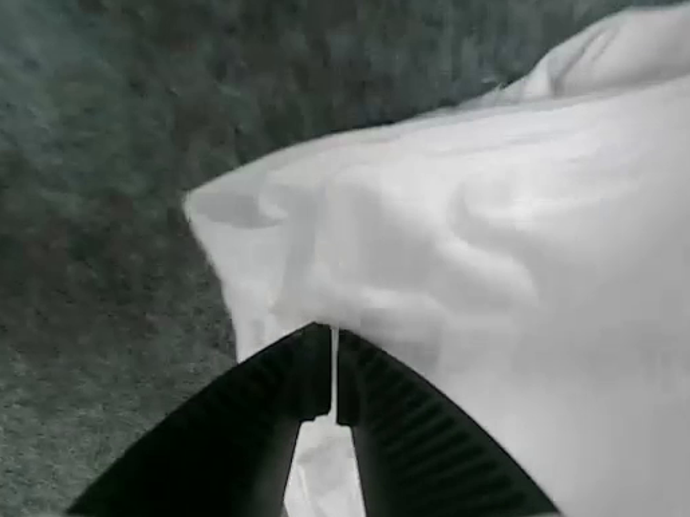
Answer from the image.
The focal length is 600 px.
Are the camera and the white shirt at (x=576, y=298) less than 8 centimetres apart?
=> No.
As seen in the photo, which lies farther from the camera: the spot at (x=667, y=197) or the spot at (x=540, y=442)?
=> The spot at (x=540, y=442).
Tell me the distance from the camera to the spot at (x=168, y=271).
=> Around 16.8 centimetres.
